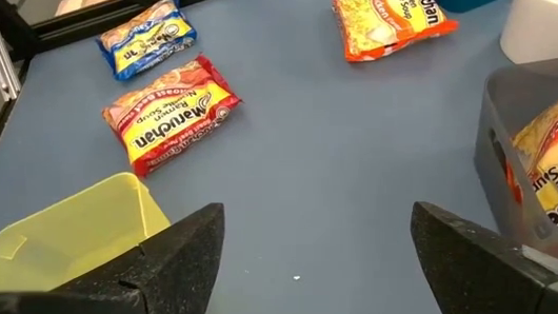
Carrying the orange packet at (394, 17) to the red packet at (170, 115) means a horizontal move to the left in the frame.
Vertical direction in the photo, the red packet at (170, 115) to the orange packet at (394, 17): up.
